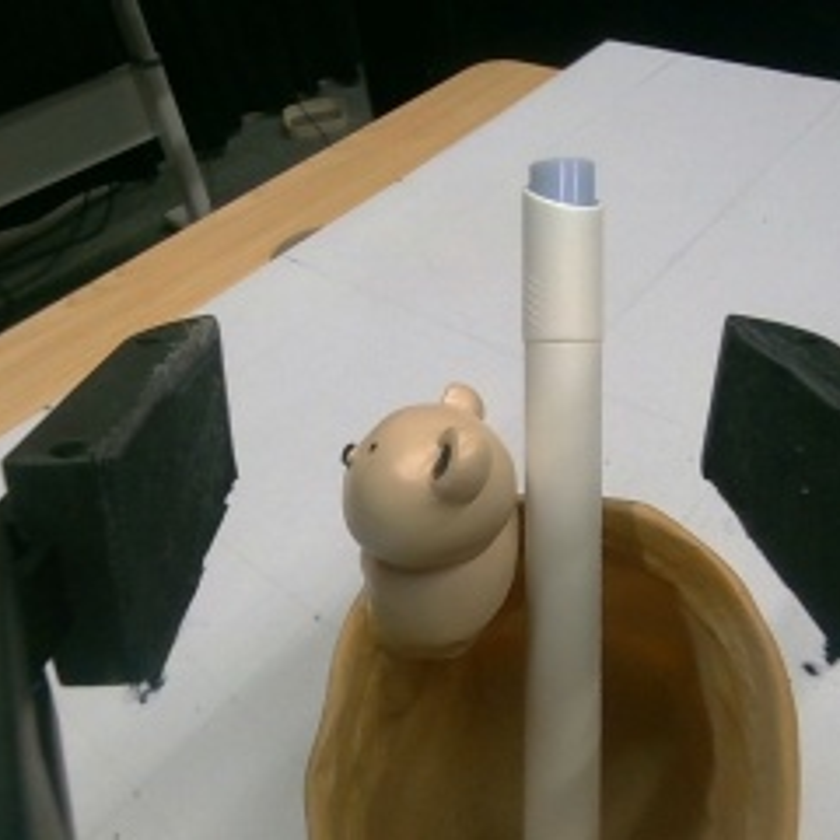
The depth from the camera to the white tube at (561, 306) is 4.5 inches.
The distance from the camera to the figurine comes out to 4.1 inches.
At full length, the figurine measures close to 1.5 inches.
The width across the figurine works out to 0.9 inches.
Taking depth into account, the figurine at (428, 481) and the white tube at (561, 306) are 1.3 inches apart.
